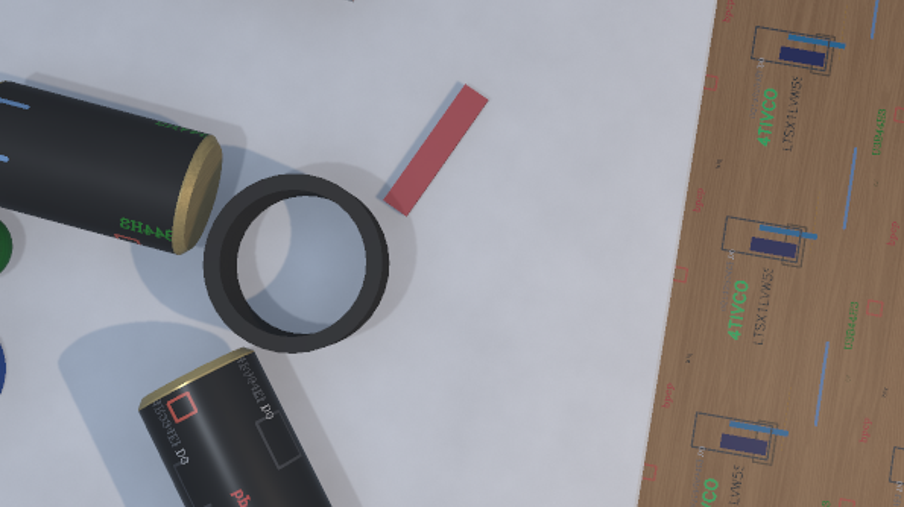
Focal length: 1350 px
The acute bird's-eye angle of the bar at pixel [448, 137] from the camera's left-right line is 55 deg.
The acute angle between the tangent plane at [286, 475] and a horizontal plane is 47 deg.
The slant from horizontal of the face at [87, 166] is 1 deg.
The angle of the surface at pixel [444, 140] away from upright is 90 deg.
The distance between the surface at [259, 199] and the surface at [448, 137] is 4 inches.
